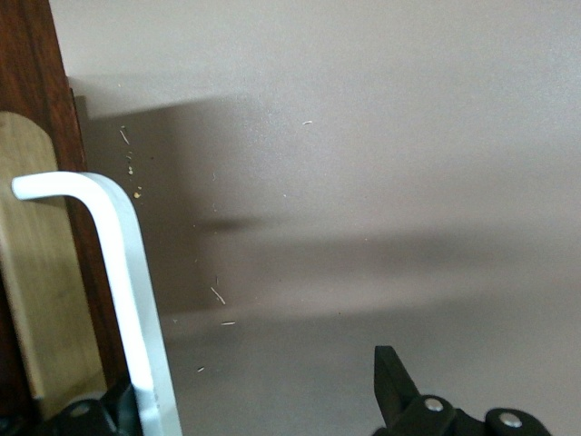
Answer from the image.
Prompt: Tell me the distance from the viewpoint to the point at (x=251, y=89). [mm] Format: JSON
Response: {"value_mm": 255}

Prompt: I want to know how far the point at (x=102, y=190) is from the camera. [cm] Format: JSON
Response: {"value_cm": 11.3}

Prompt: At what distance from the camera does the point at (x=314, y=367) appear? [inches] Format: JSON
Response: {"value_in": 11.0}

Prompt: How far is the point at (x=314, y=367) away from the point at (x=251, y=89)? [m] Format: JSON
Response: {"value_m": 0.219}

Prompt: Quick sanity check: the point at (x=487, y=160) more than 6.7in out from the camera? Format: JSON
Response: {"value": true}

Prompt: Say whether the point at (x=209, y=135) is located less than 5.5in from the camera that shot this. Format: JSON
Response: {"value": false}

